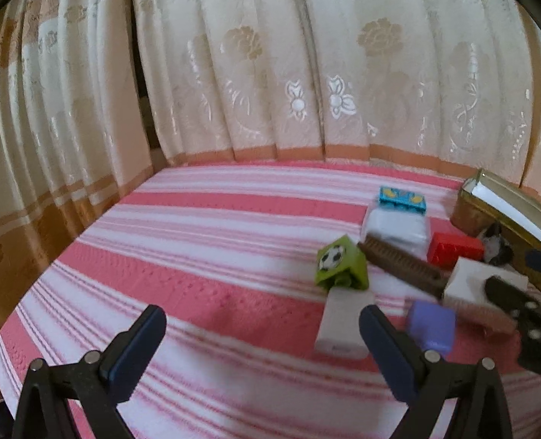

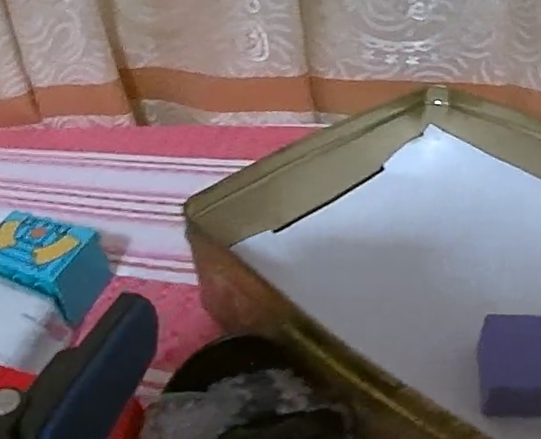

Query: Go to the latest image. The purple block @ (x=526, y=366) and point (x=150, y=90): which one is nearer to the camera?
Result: the purple block @ (x=526, y=366)
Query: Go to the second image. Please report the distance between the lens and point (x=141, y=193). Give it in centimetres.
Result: 31.1 centimeters
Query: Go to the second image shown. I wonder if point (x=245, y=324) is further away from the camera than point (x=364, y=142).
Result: nope
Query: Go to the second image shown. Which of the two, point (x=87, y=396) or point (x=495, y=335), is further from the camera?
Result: point (x=495, y=335)
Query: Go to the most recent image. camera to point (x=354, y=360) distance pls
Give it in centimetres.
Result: 13.9 centimeters
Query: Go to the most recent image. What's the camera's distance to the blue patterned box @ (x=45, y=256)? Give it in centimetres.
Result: 21.7 centimeters
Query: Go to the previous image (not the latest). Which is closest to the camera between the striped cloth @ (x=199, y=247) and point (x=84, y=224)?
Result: the striped cloth @ (x=199, y=247)
